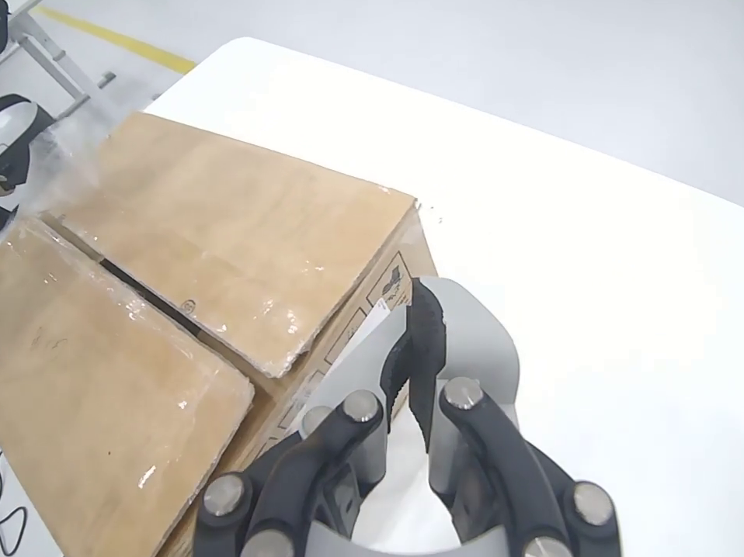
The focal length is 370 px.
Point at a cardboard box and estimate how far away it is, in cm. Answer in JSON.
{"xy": [148, 331], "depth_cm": 20.5}
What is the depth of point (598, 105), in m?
1.22
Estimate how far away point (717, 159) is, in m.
1.03
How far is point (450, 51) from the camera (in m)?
1.51
